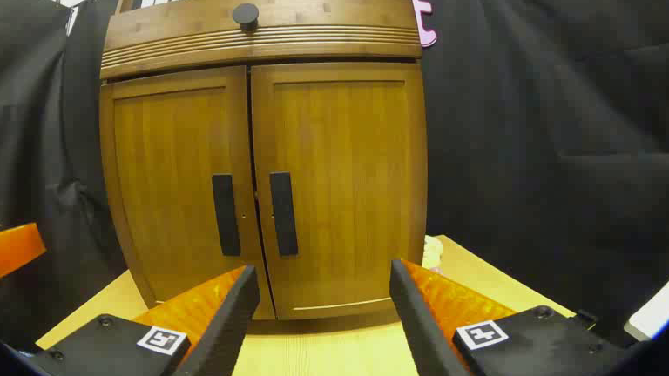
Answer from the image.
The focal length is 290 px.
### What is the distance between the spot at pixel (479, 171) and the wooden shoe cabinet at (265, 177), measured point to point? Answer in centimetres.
96.6

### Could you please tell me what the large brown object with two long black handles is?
A wooden cabinet

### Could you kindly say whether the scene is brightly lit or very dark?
Brightly lit

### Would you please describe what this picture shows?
A brown wooden cabinet with two closed doors stands on a light yellow surface in front of black fabric, with the orange and black fingers of a gripper in the foreground.

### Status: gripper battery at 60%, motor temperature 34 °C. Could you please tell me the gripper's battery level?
60%

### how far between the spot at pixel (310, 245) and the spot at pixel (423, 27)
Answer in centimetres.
102.2

